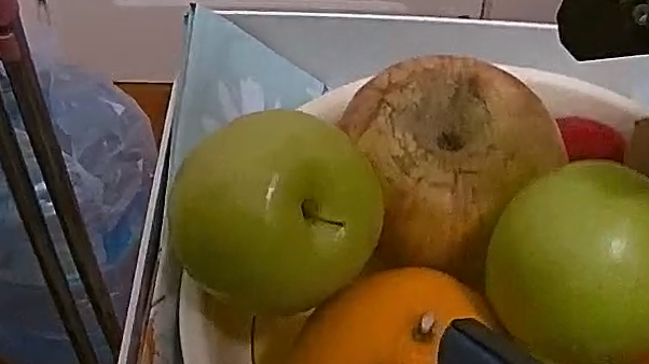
Q1. If the wrist camera were aimed at the green apple at (273,204), which way should it pan to aim at the brownish apple at (453,136), right or left?
A1. right

Q2. Working leftmost-first in the camera view, which should be grasped before the other, the brownish apple at (453,136) or the green apple at (273,204)?
A2. the green apple

